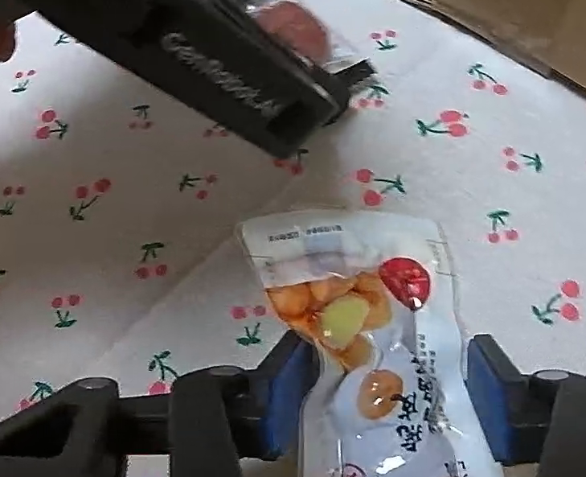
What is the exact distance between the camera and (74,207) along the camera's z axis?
20.4 cm

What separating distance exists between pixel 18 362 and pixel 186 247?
0.225 ft

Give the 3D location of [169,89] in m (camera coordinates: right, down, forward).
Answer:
(-0.026, -0.030, 0.120)

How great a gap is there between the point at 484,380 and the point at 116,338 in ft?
0.37

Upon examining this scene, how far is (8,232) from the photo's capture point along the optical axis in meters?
0.20

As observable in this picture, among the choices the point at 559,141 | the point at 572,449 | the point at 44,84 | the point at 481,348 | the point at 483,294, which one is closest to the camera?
the point at 572,449

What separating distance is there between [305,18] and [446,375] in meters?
0.15

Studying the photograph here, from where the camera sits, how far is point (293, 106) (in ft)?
0.44

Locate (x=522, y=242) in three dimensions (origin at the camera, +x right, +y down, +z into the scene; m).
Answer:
(0.073, 0.002, 0.182)

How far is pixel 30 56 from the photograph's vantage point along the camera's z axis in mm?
244

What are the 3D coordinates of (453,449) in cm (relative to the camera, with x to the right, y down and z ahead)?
(3.4, 4.7, 12.3)

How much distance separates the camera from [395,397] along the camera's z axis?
0.425 feet

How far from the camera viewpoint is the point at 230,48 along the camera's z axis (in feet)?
0.39

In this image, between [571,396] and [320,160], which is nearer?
[571,396]

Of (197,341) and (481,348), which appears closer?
(481,348)

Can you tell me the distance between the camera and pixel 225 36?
11.5 cm

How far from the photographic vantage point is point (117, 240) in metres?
0.20

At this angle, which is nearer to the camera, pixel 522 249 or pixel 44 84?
pixel 522 249

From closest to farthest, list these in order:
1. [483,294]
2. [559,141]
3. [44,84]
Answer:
1. [483,294]
2. [559,141]
3. [44,84]

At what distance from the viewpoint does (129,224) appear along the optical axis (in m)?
0.20

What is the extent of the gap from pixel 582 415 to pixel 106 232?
16.2 cm

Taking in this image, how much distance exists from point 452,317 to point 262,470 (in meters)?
0.06

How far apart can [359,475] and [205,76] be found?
0.295ft
